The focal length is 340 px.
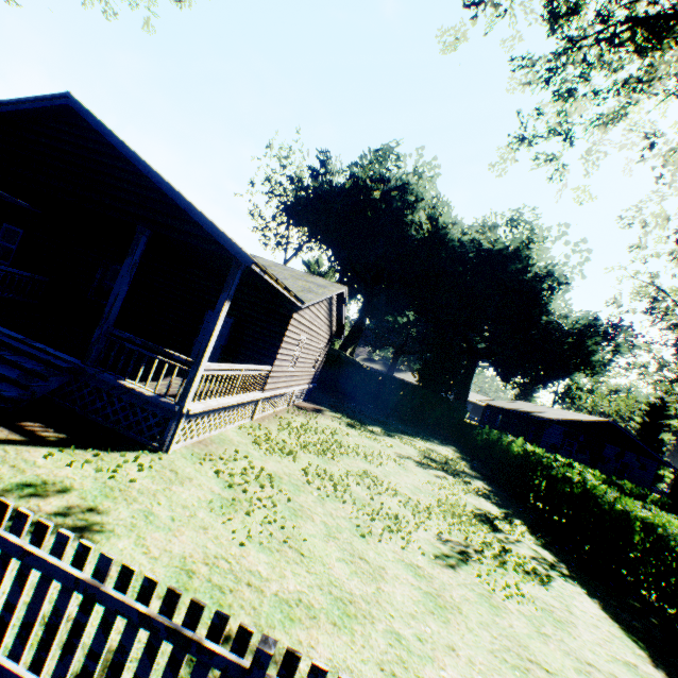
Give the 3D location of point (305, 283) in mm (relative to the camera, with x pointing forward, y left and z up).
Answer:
(14828, 1451, 2441)

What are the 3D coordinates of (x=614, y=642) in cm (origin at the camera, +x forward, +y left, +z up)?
(657, -533, -586)

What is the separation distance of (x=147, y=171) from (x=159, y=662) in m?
8.27

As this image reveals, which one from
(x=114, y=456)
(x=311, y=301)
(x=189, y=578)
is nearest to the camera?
(x=189, y=578)

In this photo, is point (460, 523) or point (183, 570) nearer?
point (183, 570)

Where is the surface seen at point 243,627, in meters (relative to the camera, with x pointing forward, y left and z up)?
(2.38, 0.66, -2.01)

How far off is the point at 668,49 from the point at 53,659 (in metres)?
19.6

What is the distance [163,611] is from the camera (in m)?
2.45

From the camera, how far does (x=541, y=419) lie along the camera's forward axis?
33149 millimetres

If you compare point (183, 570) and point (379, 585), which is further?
point (379, 585)

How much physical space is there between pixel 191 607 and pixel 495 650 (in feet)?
16.8

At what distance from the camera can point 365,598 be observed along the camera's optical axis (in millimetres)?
5150

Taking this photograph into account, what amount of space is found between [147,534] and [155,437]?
358 centimetres

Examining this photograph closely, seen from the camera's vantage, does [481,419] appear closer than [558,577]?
No

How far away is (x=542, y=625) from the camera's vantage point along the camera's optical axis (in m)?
6.22

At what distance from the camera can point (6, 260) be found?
2096 cm

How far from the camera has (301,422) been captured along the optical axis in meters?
14.6

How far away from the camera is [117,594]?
248 centimetres

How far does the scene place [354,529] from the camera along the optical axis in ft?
23.4

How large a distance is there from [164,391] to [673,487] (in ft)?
146

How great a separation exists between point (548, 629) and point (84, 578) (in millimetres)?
7610

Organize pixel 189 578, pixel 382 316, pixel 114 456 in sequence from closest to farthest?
pixel 189 578 → pixel 114 456 → pixel 382 316

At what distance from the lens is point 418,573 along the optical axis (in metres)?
6.40
